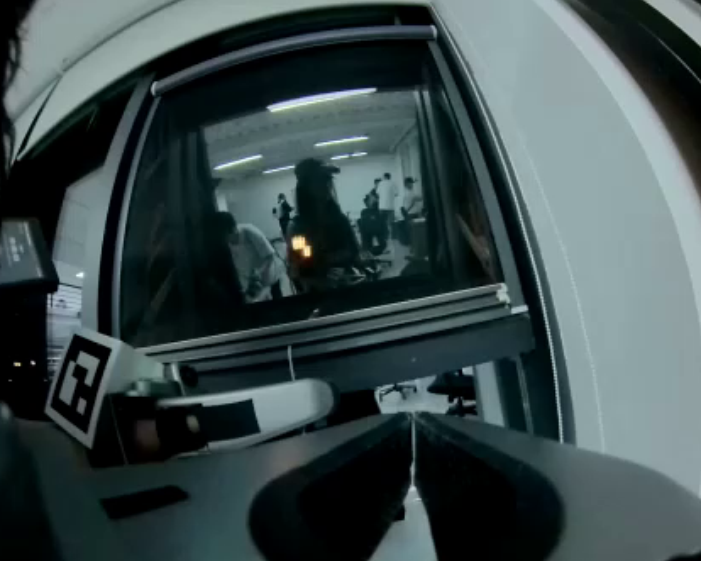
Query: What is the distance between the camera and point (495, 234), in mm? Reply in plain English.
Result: Along the camera's viewing axis, point (495, 234) is 372 millimetres out.
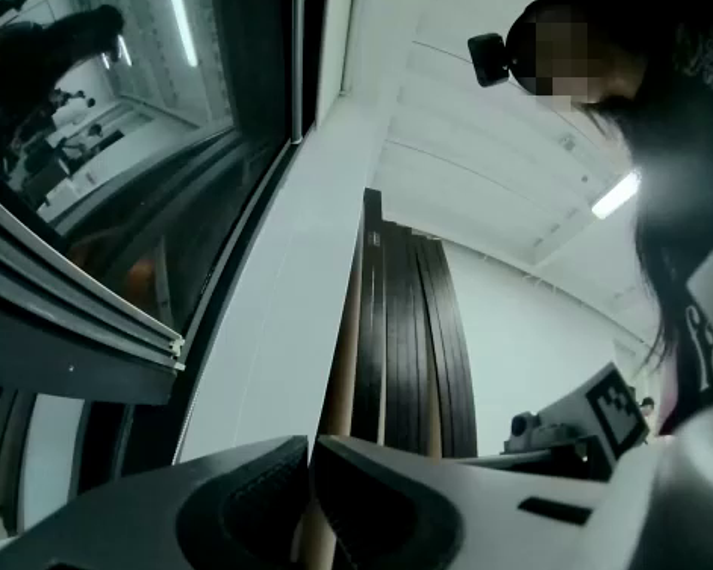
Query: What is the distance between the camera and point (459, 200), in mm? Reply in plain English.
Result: Along the camera's viewing axis, point (459, 200) is 2373 millimetres out.
